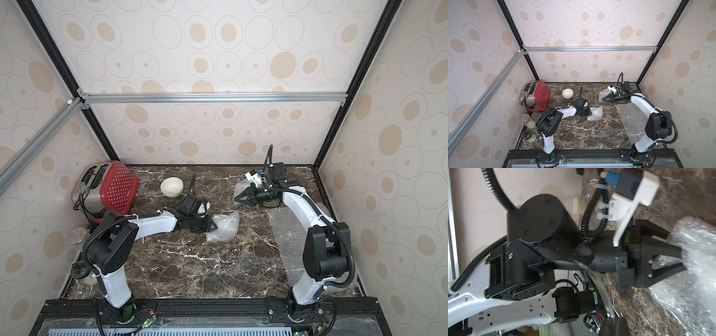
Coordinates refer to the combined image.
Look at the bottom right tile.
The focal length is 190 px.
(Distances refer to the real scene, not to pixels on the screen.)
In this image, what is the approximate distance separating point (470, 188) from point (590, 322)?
0.564 meters

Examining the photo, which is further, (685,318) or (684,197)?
(684,197)

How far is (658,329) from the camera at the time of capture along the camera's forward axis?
1.237ft

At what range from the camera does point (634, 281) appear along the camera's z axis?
0.837 feet

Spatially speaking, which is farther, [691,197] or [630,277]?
[691,197]

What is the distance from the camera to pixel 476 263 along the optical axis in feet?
1.062

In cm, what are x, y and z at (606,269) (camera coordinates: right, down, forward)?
(3.6, 2.1, 26.6)

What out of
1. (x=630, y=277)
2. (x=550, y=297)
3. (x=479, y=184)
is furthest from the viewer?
(x=479, y=184)

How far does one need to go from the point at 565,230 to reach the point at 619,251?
6.7 centimetres

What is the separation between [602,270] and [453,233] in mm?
607

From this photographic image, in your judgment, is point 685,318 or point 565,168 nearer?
point 685,318

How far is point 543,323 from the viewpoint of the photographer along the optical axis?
1.845ft

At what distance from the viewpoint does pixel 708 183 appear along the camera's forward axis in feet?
0.777

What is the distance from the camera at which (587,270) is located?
28.3cm

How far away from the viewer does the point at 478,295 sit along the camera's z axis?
0.312m

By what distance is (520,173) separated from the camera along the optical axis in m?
0.694

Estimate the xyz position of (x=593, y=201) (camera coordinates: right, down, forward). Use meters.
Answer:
(0.015, -0.058, 0.231)

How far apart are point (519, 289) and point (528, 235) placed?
0.100 metres

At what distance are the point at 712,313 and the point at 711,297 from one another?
0.053 ft

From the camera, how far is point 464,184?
0.663 metres

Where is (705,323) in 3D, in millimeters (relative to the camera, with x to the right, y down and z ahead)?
(141, 75, 211)

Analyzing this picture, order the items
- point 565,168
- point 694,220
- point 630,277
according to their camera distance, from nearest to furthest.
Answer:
point 694,220
point 630,277
point 565,168

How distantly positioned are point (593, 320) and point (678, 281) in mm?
445
